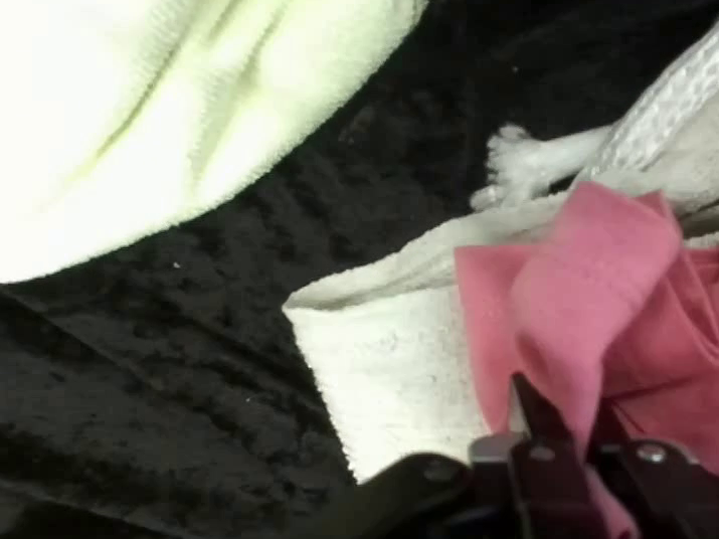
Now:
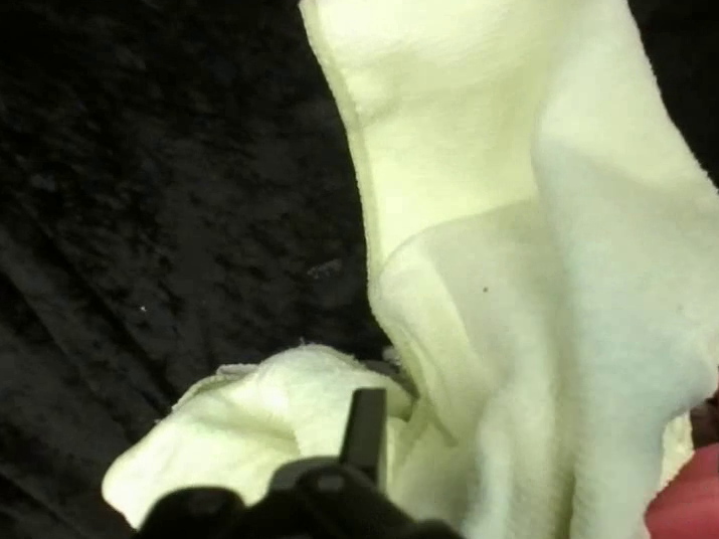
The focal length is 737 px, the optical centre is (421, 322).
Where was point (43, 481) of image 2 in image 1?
[154, 507]
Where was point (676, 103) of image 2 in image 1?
out of view
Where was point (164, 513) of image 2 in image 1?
on the gripper
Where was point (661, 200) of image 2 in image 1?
out of view
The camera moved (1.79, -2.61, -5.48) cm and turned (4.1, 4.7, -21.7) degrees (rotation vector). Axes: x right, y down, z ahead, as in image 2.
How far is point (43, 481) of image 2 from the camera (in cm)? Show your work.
Match in image 1: (154, 507)
Lens distortion: small
Without the rotation = (154, 507) rotated by (-4.1, -4.7, 21.7) degrees = (17, 440)
Disparity in y = 440 - 481 = -41 px
Pixels from centre = 440 - 322 = 118 px
Depth = (focal length · move down - pixels from centre · move ahead) / disparity = (737 · (-2.61) - 118 · (-5.48)) / (-41) = (-1923.57 - (-646.64)) / (-41) = -1276.93 / (-41) = 31.1 cm
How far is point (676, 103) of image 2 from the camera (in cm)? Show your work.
Match in image 1: out of view, so can't triangulate
Depth by eye ≈ 23.7 cm
